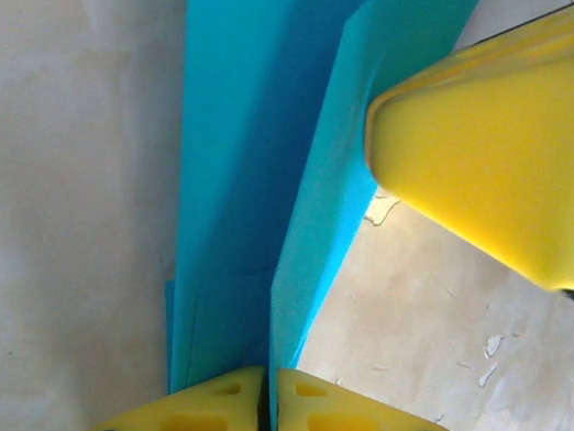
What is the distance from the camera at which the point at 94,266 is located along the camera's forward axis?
0.07 metres

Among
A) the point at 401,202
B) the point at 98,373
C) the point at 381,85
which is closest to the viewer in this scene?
the point at 98,373

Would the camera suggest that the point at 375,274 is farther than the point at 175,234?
Yes

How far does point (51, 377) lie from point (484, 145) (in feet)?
0.26

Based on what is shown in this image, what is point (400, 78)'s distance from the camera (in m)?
0.10

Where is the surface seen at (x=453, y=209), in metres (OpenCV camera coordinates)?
(0.027, -0.001, 0.072)

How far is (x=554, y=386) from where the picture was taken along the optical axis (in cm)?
17.3

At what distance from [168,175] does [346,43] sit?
0.04m

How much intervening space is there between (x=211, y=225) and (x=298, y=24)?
45mm

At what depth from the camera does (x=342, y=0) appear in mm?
95

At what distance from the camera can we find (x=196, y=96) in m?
0.08

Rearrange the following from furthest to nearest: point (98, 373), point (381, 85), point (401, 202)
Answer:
point (401, 202)
point (381, 85)
point (98, 373)

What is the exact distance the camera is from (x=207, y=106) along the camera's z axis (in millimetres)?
82

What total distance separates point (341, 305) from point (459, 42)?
0.261 feet

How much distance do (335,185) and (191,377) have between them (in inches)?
1.95

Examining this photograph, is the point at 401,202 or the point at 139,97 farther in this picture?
the point at 401,202

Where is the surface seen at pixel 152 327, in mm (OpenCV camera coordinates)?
(-25, 21, 78)

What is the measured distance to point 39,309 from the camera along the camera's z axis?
0.07m

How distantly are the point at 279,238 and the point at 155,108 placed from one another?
3.6 centimetres

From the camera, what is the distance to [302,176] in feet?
0.30

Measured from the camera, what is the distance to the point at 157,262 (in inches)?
3.08

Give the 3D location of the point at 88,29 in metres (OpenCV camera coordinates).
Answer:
(-0.032, -0.030, 0.069)

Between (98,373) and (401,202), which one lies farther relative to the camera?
(401,202)
